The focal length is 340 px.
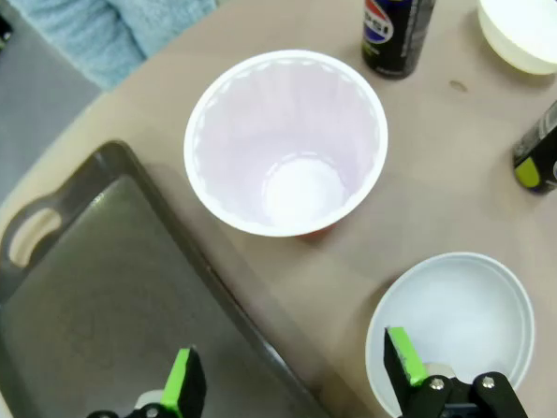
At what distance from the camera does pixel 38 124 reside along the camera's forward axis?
46.39 inches

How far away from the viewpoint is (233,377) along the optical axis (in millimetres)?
223

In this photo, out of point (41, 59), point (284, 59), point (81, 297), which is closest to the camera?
point (284, 59)

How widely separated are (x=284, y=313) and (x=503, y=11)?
355 mm

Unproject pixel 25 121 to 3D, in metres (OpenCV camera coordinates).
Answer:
(-1.135, -0.403, 1.192)

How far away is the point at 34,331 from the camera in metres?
0.23

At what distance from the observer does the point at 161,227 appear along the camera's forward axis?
9.86 inches

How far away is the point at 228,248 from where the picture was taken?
0.25 metres

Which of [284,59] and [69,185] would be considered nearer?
[284,59]

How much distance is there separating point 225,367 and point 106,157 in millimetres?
189

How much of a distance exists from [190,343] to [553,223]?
329mm

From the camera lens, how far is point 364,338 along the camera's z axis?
22.8 centimetres

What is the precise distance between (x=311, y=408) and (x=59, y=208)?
26.1 centimetres

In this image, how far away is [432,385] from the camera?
0.282 ft

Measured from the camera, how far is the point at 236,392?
220 mm

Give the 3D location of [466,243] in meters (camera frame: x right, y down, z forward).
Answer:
(0.149, 0.027, 0.240)

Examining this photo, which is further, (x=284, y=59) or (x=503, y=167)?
(x=503, y=167)
